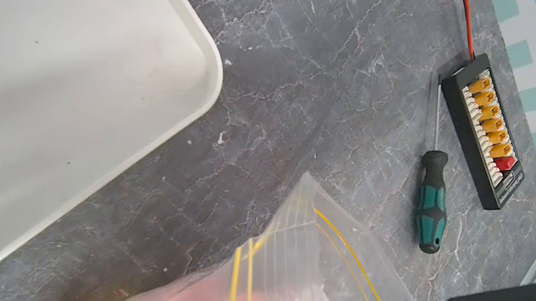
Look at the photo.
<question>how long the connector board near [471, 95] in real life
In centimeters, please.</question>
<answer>14.2</answer>
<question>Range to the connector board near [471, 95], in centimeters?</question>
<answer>36.3</answer>
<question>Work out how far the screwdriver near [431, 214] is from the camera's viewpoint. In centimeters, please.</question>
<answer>31.8</answer>
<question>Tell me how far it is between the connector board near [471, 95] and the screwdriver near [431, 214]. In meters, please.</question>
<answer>0.131</answer>
